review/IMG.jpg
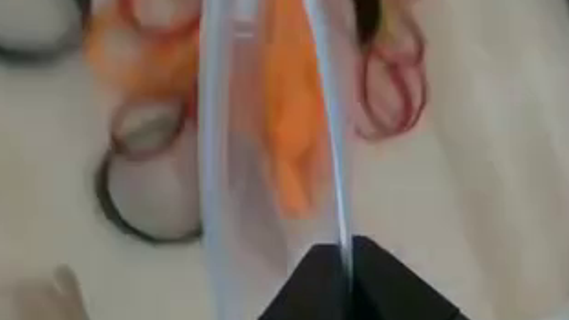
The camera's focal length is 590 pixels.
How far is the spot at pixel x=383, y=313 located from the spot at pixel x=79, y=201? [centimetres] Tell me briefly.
Around 15.6 cm.
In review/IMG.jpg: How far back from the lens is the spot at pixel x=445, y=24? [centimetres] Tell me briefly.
Roughly 30.7 cm.
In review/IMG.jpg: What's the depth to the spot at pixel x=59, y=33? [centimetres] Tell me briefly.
Roughly 21.2 cm from the viewpoint.
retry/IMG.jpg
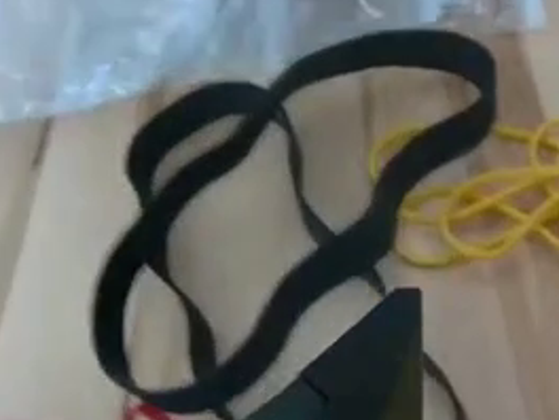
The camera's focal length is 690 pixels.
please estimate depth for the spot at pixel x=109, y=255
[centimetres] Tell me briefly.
21.8 cm, roughly.
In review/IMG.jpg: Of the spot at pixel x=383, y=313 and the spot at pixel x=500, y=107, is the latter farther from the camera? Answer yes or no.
Yes
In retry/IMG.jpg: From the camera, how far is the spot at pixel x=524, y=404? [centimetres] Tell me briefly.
It's about 16.6 cm away.
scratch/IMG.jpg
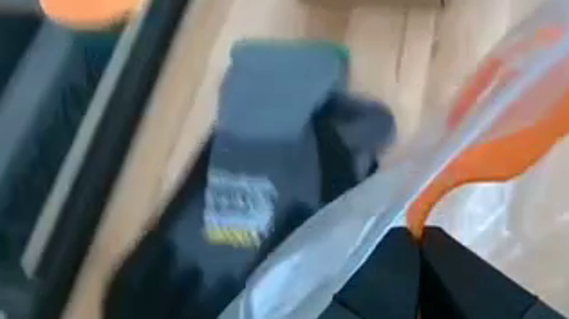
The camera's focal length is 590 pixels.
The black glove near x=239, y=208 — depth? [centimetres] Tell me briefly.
It's about 33.0 cm away.
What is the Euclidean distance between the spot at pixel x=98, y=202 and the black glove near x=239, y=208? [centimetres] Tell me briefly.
roughly 10.0 cm
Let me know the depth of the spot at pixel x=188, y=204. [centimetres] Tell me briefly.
Maybe 33.7 cm.
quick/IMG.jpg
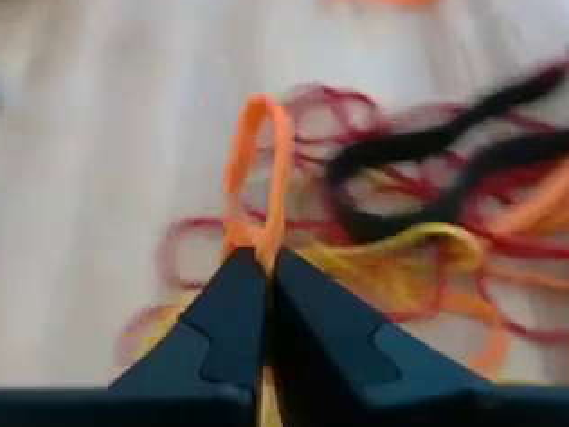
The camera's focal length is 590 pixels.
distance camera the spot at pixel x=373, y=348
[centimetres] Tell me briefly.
About 6.9 cm.
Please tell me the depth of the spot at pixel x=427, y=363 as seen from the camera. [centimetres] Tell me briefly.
6.7 cm, roughly.
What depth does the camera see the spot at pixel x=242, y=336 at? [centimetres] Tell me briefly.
That's 7.0 cm.
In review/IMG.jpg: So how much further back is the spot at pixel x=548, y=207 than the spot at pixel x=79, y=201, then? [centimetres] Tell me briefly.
Looks like 11.6 cm.
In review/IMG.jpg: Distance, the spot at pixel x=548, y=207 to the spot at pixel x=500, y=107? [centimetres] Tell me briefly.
That's roughly 6.1 cm.
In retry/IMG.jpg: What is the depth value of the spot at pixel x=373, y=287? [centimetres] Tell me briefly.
It's roughly 19.5 cm from the lens.
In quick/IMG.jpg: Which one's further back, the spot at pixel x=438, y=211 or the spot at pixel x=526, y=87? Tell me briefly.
Probably the spot at pixel x=526, y=87.
